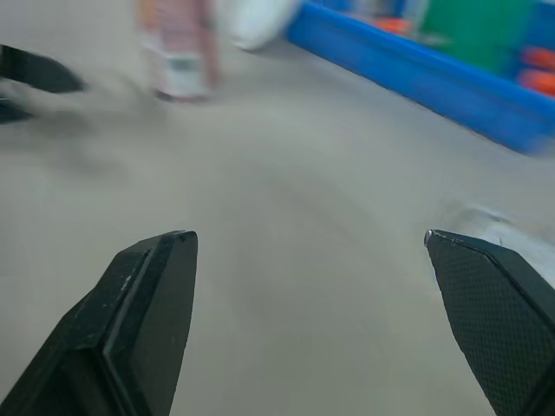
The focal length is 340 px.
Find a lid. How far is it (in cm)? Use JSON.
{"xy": [258, 22], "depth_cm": 41.6}
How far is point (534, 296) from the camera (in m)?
0.062
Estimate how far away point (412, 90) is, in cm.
39.9
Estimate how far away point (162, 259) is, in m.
0.072
